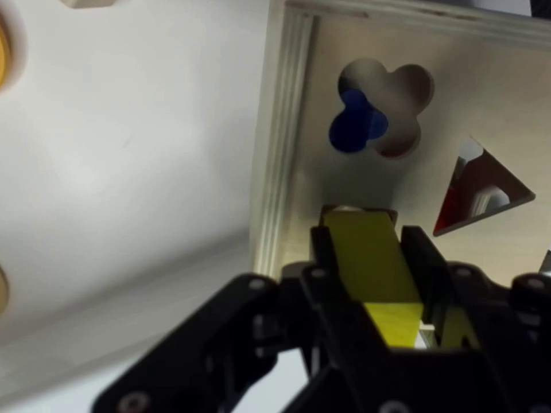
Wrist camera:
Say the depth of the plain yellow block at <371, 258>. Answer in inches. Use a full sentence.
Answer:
Seen from the camera, the plain yellow block at <371, 258> lies at a depth of 6.0 in.
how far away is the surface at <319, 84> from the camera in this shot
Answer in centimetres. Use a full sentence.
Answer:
The camera sees the surface at <319, 84> at a depth of 15.4 cm.
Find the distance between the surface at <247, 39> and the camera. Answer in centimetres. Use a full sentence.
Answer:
In this image, the depth of the surface at <247, 39> is roughly 27.1 cm.
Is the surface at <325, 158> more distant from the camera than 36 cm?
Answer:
No
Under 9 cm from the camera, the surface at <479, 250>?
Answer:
No
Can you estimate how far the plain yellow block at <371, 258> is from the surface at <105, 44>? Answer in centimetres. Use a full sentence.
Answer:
Taking depth into account, the surface at <105, 44> and the plain yellow block at <371, 258> are 21.9 cm apart.
